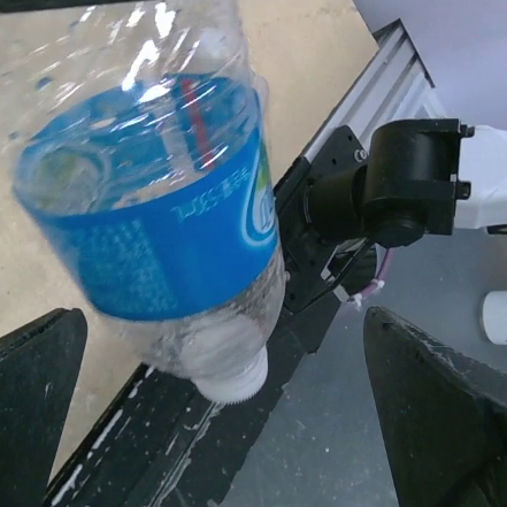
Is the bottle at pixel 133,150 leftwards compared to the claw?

Yes

